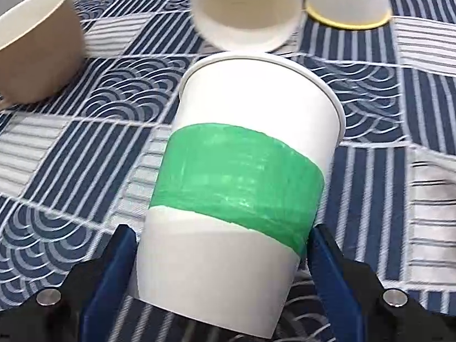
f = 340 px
The white paper cup at 258,126 measures 2.2 in across.
distance from the beige mug at 32,49 to the white paper cup at 258,126 is roughly 7.8 in
Looking at the white paper cup at 258,126 and the beige mug at 32,49, the camera sits closer to the white paper cup.
